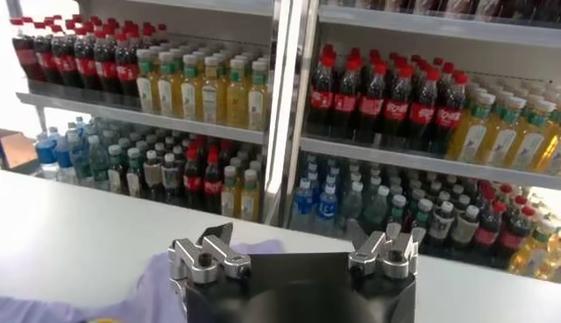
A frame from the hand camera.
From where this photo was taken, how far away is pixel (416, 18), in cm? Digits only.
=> 71.0
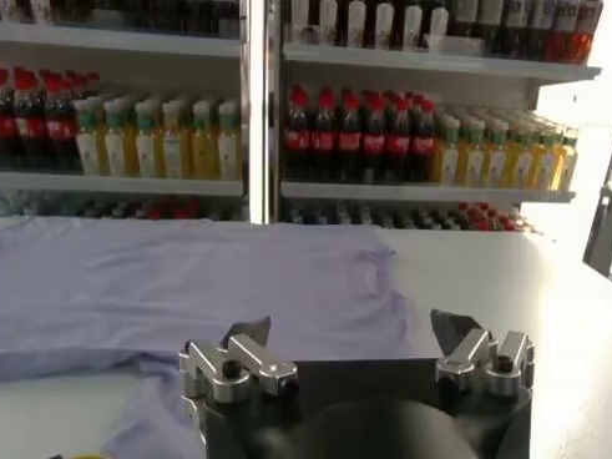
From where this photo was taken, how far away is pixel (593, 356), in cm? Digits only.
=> 32.2
